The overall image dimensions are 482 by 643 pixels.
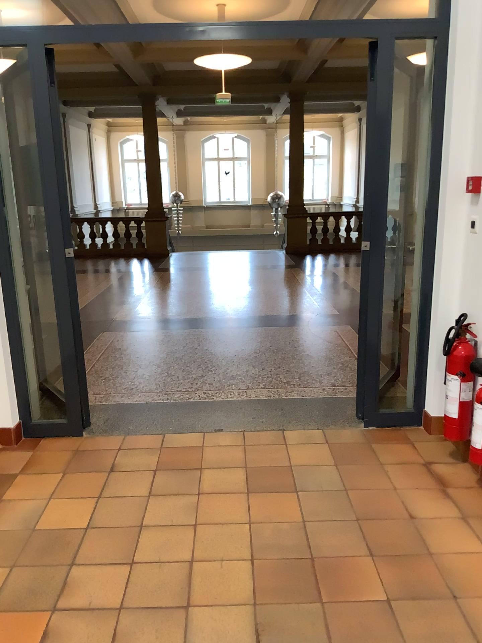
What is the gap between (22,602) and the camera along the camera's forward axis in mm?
2029

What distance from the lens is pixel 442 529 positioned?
241 cm

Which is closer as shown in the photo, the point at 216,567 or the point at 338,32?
the point at 216,567

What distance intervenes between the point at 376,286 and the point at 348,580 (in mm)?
1798

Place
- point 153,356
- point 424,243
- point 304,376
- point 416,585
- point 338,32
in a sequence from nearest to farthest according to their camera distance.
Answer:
point 416,585 < point 338,32 < point 424,243 < point 304,376 < point 153,356

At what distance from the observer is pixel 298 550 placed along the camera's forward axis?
2.29 meters

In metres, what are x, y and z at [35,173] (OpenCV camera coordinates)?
(-1.26, -0.87, 3.28)

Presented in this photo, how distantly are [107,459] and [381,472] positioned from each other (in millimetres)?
1534

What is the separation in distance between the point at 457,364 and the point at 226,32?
7.17ft

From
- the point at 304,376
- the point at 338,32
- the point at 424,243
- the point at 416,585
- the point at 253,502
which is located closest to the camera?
the point at 416,585

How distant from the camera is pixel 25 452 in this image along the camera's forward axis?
316 cm

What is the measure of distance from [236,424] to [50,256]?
5.14ft

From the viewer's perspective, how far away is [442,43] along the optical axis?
2.85m

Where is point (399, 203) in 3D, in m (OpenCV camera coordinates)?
(1.19, -0.83, 3.98)

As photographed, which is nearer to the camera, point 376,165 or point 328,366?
point 376,165

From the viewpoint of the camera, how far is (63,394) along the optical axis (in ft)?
10.8

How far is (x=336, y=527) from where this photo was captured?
2430 mm

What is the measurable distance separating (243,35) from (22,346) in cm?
225

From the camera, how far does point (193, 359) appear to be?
15.6ft

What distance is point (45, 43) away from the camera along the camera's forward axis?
287 cm

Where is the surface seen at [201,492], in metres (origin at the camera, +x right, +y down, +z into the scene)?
(-0.20, 0.91, 2.74)

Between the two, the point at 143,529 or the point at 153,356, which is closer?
the point at 143,529

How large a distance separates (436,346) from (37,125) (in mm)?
2614
